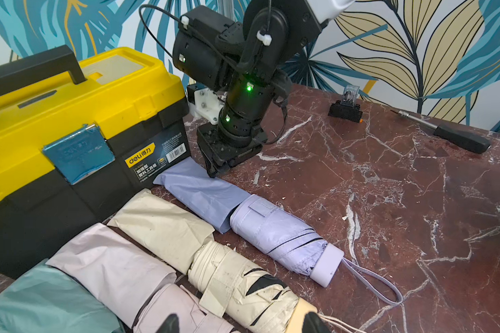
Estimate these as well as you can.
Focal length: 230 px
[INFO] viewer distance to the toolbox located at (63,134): 11 inches.
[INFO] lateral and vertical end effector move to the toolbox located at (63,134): Left by 9 inches; up by 1 inch.
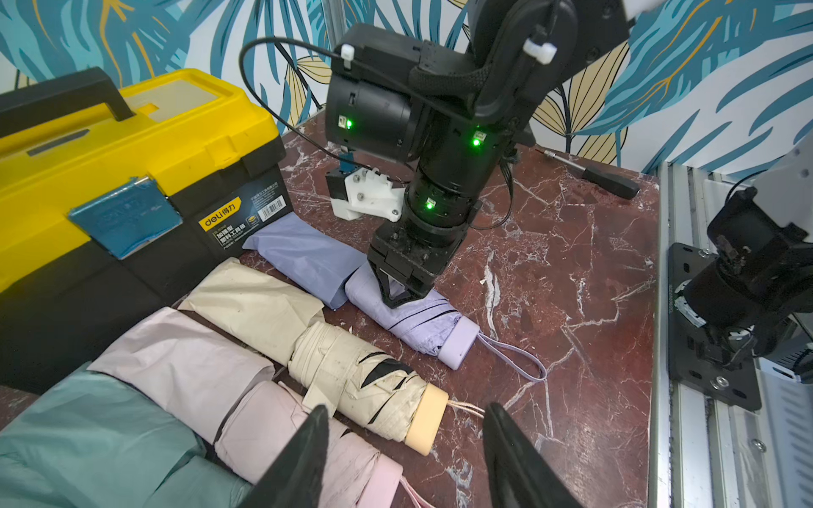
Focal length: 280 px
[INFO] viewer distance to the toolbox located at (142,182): 11 inches.
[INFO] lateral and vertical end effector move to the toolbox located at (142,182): Left by 10 inches; up by 1 inch.
